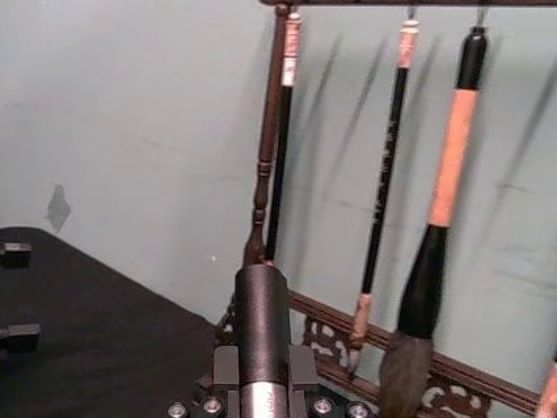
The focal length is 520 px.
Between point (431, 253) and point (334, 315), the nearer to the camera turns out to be point (431, 253).
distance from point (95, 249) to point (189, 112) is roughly 28 centimetres
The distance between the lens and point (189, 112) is 55 centimetres.
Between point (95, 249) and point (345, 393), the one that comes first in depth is point (345, 393).
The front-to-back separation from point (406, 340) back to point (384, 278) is 10 centimetres.
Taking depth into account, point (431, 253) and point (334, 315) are 10 centimetres apart.
